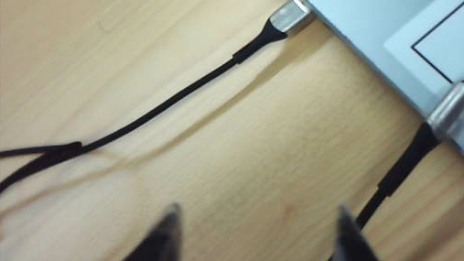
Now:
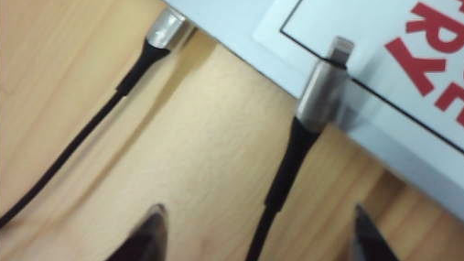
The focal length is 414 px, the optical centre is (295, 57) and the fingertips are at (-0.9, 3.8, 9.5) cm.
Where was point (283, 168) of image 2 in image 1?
[402, 162]
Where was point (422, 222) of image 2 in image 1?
out of view
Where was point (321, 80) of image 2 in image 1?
[458, 98]
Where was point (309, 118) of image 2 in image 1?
[440, 128]
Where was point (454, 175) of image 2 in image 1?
out of view
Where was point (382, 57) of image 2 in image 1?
out of view
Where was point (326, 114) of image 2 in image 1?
[452, 128]
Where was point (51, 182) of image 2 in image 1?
[142, 126]
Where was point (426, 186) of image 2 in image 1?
out of view
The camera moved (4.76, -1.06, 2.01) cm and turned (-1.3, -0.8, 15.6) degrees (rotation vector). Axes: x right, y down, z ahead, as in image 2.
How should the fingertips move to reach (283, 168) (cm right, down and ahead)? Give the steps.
Same point in image 1: (402, 162)
Lens distortion: small
Without the rotation = (402, 162) rotated by (1.3, 0.8, -15.6) degrees = (431, 119)
Parallax in x = 431 - 283 = 148 px
Pixels from centre = 431 - 295 = 136 px
Depth = (focal length * move right - pixels from centre * move ahead) / parallax = (414 * 4.76 - 136 * 2.01) / 148 = (1970.64 - 273.36) / 148 = 1697.28 / 148 = 11.5 cm
Right of the camera = (x - centre x) * depth / focal length = (283 - 295) * 11.5 / 414 = -0.3 cm
Down from the camera = (y - centre y) * depth / focal length = (168 - 57) * 11.5 / 414 = 3.1 cm
Offset = (right, down, depth) - fingertips = (-0.3, 3.1, 11.5) - (-0.9, 3.8, 9.5) = (0.6, -0.7, 2.0) cm
Between the fingers? no
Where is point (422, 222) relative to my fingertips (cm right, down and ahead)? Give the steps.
Same point in image 1: out of view, so can't triangulate
Depth by eye: about 11.9 cm
Right of the camera = (x - centre x) * depth / focal length = (422 - 295) * 11.9 / 414 = 3.7 cm
Down from the camera = (y - centre y) * depth / focal length = (222 - 57) * 11.9 / 414 = 4.7 cm
Offset = (right, down, depth) - fingertips = (3.7, 4.7, 11.9) - (-0.9, 3.8, 9.5) = (4.6, 0.9, 2.4) cm
Between the fingers? no
